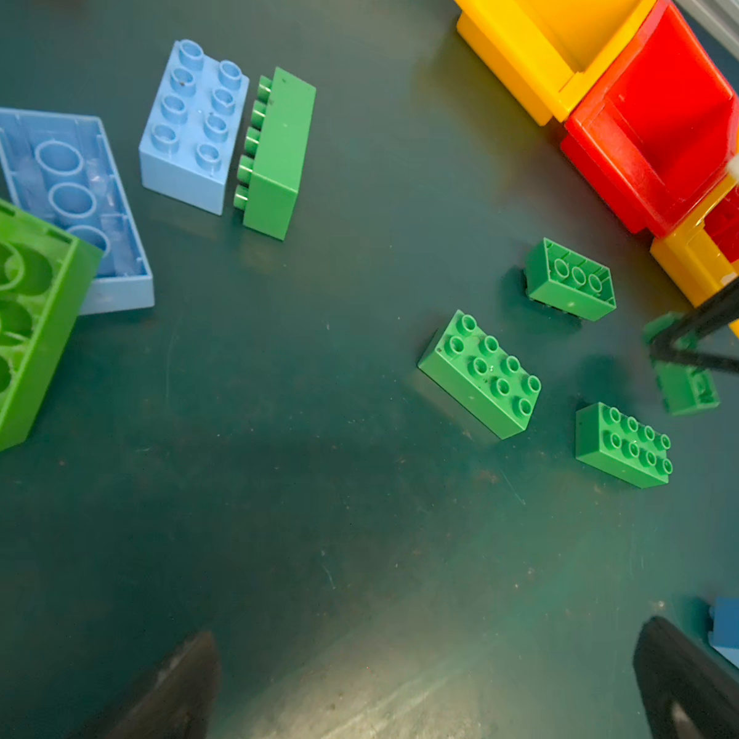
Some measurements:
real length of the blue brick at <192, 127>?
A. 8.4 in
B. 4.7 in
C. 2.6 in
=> C.
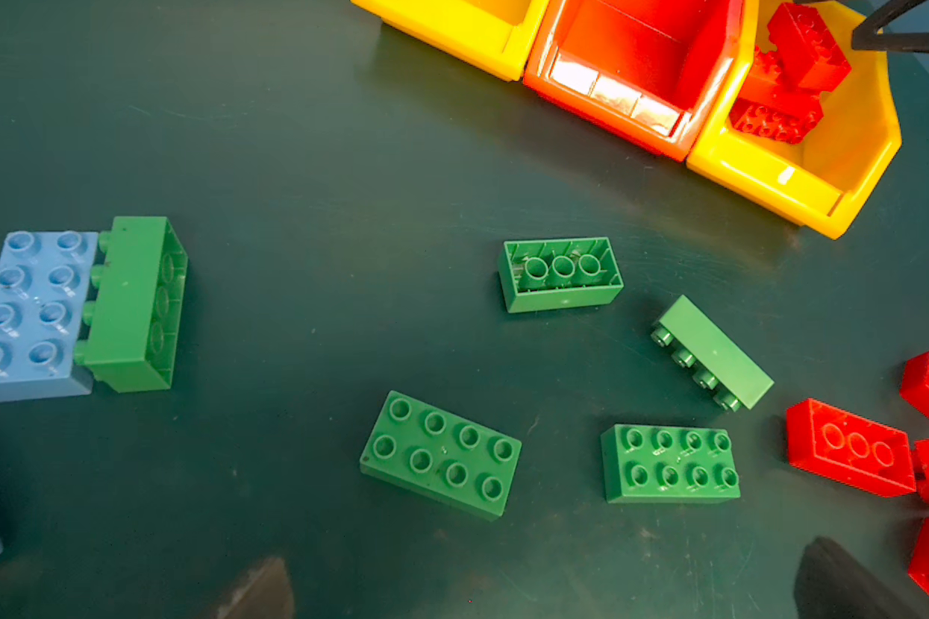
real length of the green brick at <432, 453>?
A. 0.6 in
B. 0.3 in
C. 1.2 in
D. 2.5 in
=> D.
